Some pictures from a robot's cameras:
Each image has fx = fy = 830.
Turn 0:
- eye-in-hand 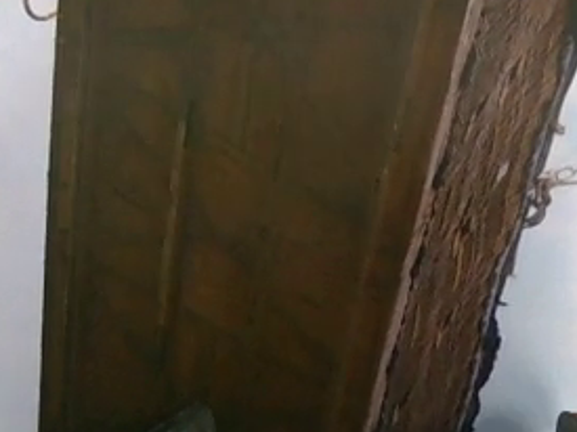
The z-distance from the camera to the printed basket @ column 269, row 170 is 0.120m.
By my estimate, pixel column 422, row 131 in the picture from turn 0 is 0.111m from the camera.
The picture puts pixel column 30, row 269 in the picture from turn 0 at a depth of 0.156m.
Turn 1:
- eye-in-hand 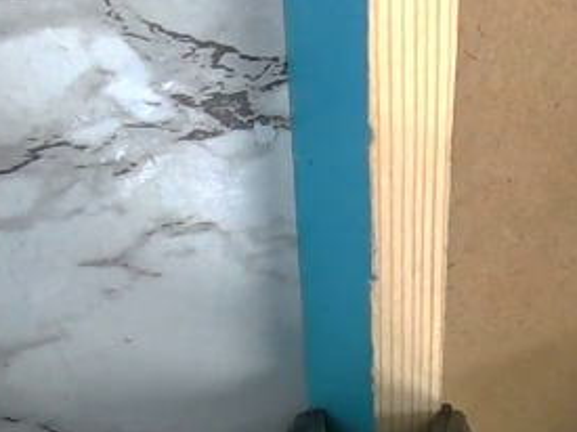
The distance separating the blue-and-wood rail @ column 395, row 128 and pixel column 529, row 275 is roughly 0.057m.
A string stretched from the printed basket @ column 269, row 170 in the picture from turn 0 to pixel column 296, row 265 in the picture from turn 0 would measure 0.014m.
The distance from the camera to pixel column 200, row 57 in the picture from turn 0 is 0.119m.
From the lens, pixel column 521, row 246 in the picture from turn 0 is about 0.165m away.
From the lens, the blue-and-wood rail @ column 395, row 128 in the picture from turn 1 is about 0.113m away.
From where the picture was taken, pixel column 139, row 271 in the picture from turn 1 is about 0.122m away.
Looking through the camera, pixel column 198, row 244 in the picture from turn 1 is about 0.126m away.
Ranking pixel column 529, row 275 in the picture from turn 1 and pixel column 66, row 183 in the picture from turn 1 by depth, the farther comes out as pixel column 529, row 275 in the picture from turn 1.
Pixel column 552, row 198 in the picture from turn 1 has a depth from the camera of 0.151m.
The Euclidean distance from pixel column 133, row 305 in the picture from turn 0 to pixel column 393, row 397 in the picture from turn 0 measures 0.044m.
